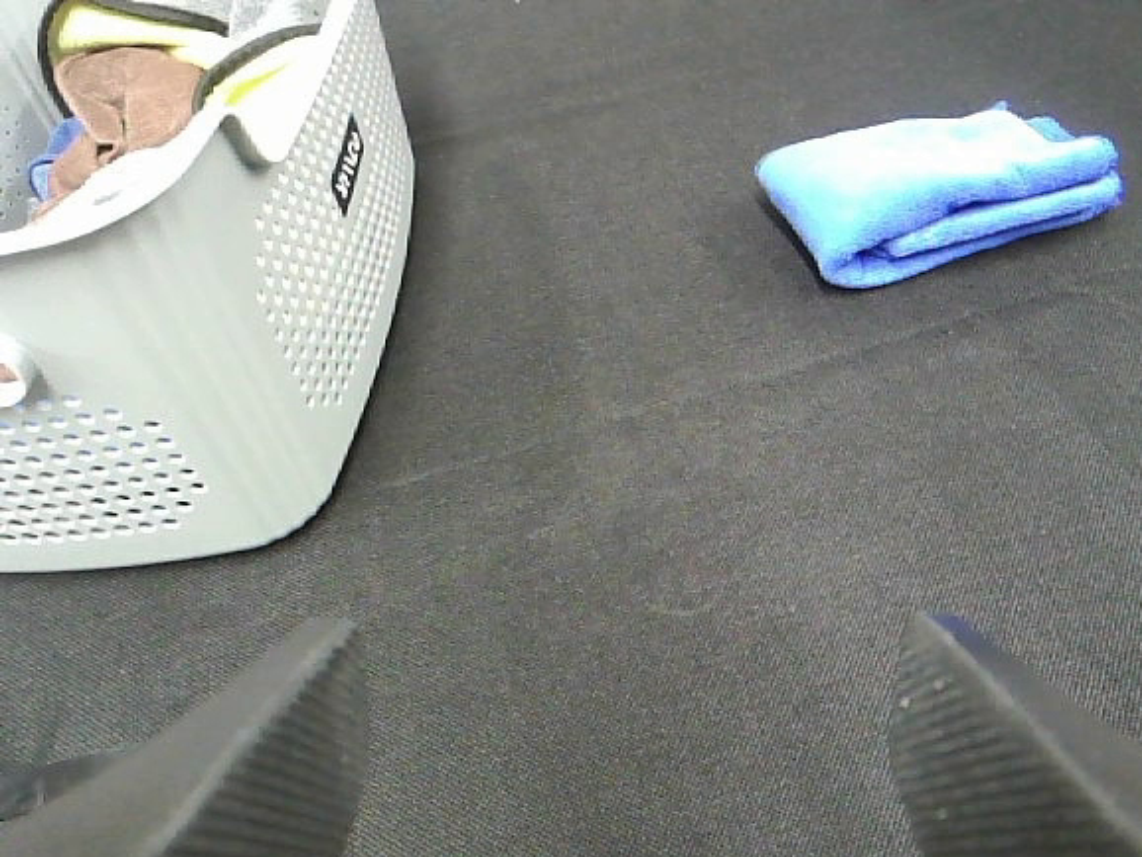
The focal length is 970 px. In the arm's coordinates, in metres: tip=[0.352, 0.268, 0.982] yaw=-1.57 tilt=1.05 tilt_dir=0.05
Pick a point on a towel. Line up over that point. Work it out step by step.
Towel: at (897, 198)
Going straight down, the gripper lands: below the picture
Offset right in the picture ≈ 0.123 m
Offset up in the picture ≈ 0.348 m
Picture right, in the arm's axes = (cos(yaw), sin(yaw)) = (cos(-1.57), sin(-1.57)) = (0.001, -1.000)
Picture up, in the arm's axes = (-sin(yaw), cos(yaw)) = (1.000, 0.001)
Move = offset right × picture right + offset up × picture up = 0.123 × (0.001, -1.000) + 0.348 × (1.000, 0.001) = (0.348, -0.123) m
Target = tip + move = (0.352, 0.268) + (0.348, -0.123) = (0.700, 0.145) m
Length of the move = √(0.348² + (-0.123)²) = 0.369 m
Already lined up (within 0.02 m)? 0.369 ≥ 0.02, so no
